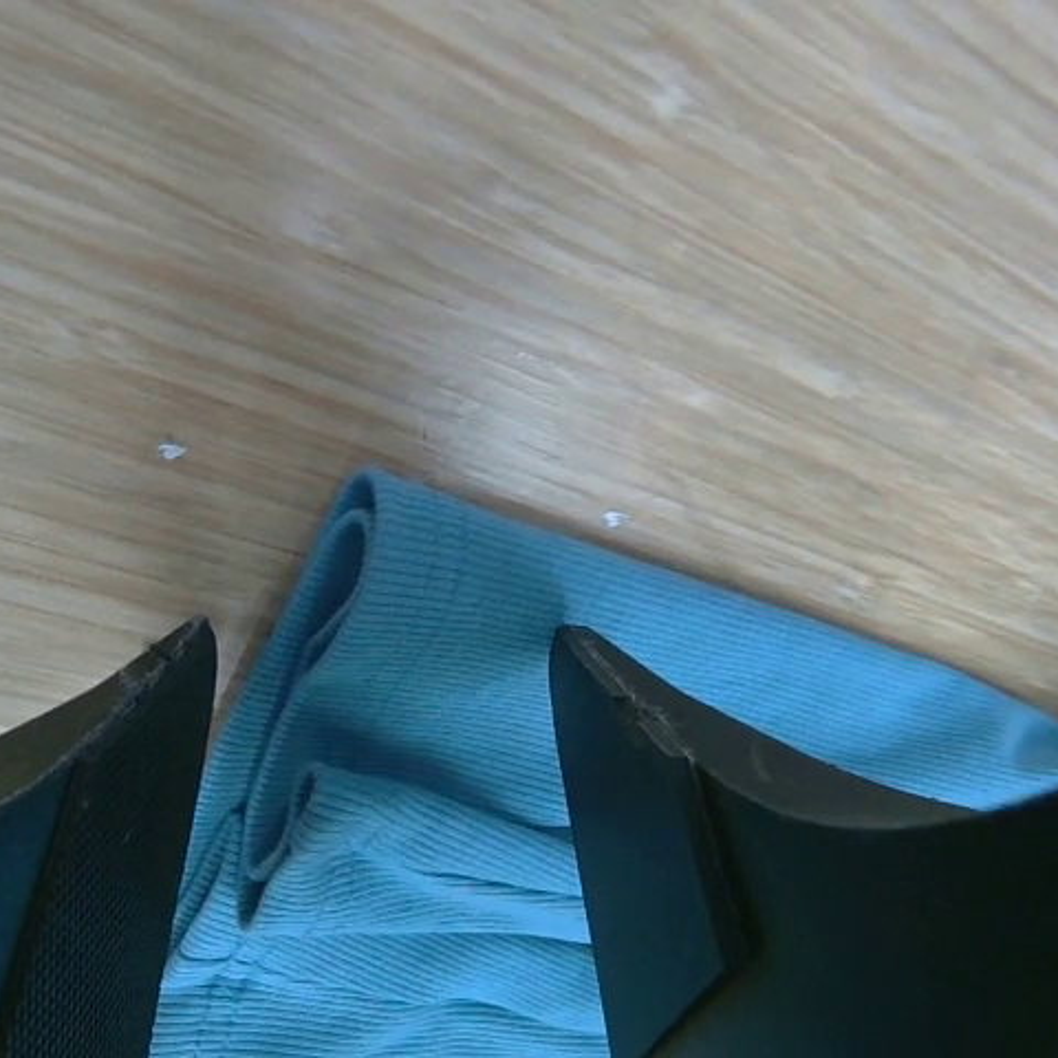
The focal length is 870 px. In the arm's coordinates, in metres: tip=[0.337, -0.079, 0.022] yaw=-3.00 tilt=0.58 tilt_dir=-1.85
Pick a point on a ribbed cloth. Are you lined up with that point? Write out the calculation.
Ribbed cloth: pixel (384, 893)
Where the gripper would land: (388, 639)
Gap right in the image ≈ -0.003 m
Gap up in the image ≈ -0.048 m
Image right, in the arm's axes = (cos(yaw), sin(yaw)) = (cos(-3.00), sin(-3.00)) = (-0.990, -0.141)
Image up, in the arm's axes = (-sin(yaw), cos(yaw)) = (0.141, -0.990)
Move = gap right × image right + gap up × image up = -0.003 × (-0.990, -0.141) + (-0.048) × (0.141, -0.990) = (-0.004, 0.048) m
Target = tip + move = (0.337, -0.079) + (-0.004, 0.048) = (0.333, -0.031) m
Distance to move = √((-0.004)² + 0.048²) = 0.048 m
Lined up (within 0.02 m)? 0.048 ≥ 0.02, so no
